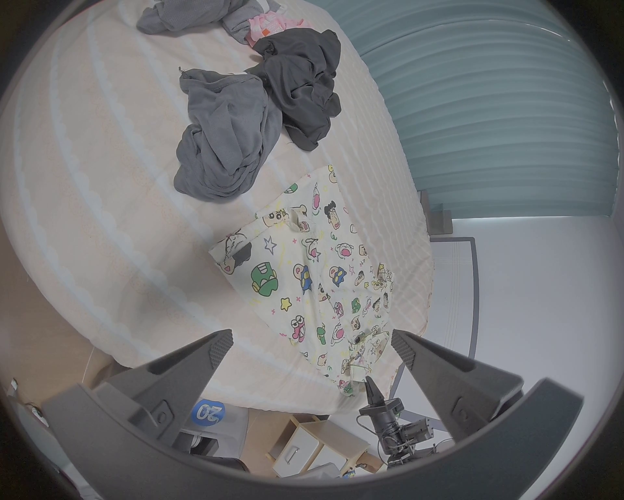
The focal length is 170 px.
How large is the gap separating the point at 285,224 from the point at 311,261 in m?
0.084

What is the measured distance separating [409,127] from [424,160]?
12.96 inches

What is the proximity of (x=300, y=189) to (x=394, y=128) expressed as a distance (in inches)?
41.22

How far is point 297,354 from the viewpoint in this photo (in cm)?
28.4

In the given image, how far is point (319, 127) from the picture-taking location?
0.831 ft

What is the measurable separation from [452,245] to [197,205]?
177.5cm

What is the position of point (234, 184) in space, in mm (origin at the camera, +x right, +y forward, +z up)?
(-92, 184, 79)

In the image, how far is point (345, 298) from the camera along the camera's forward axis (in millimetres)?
386

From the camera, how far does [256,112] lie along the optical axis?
0.506 ft

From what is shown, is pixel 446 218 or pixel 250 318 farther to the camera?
pixel 446 218

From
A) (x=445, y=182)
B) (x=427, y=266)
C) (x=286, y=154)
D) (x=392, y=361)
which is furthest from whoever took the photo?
(x=445, y=182)

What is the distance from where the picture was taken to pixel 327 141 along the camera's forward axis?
0.361 meters

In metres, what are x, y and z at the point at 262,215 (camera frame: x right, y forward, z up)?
(-0.073, 0.243, 0.052)

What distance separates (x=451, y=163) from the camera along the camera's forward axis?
108.7cm

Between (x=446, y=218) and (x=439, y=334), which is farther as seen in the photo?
(x=446, y=218)

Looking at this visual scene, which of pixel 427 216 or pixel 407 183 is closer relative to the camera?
pixel 407 183

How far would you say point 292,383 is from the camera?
27.4 cm

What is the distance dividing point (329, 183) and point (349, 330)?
14.29 inches

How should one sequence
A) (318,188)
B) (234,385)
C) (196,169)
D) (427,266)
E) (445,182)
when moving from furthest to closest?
(445,182) > (427,266) > (318,188) > (234,385) > (196,169)

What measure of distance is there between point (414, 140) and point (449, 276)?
115.9cm

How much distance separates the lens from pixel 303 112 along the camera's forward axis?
0.713 feet

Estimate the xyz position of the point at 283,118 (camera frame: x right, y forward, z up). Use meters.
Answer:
(-0.046, 0.234, 0.217)

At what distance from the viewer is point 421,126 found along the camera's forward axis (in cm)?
100.6
